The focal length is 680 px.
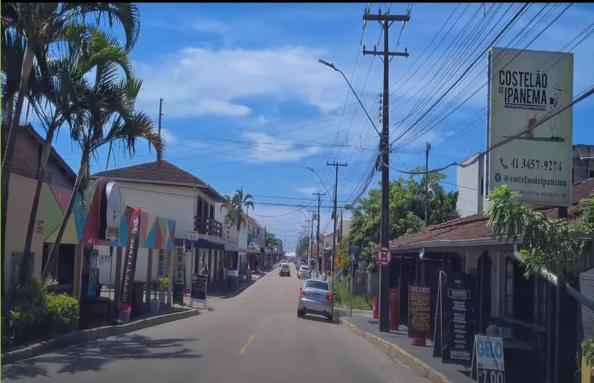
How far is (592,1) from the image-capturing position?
334 inches

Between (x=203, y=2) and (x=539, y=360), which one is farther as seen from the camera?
(x=539, y=360)

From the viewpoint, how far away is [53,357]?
1319 cm

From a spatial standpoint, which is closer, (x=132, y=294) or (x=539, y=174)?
(x=539, y=174)

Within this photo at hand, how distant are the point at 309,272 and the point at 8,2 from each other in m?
65.6

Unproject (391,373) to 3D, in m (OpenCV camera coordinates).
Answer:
(1.96, 3.74, 13.98)

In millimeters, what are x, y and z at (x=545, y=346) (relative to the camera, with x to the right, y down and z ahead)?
(4781, 2969, 13039)

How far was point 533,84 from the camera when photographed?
12359 mm

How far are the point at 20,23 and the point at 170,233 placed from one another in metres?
17.8

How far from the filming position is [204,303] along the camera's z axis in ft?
104

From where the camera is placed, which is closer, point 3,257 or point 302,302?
point 3,257

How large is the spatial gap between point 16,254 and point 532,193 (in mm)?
11783

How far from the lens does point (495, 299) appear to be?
17.7 meters

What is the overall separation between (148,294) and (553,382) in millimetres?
17052

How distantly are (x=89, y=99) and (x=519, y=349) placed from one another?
11.2 m

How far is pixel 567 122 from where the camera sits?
12195 millimetres

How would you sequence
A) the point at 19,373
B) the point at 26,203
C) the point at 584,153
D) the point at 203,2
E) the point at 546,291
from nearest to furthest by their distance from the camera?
the point at 203,2 → the point at 19,373 → the point at 546,291 → the point at 26,203 → the point at 584,153

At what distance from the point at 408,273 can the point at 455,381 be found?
54.0 ft

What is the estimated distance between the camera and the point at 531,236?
948 cm

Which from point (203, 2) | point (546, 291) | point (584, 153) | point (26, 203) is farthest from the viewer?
point (584, 153)

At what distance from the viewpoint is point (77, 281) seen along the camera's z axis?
20.4 meters

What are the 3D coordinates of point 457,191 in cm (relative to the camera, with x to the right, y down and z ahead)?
(994, 1, 4191)

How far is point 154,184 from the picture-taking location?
142 ft
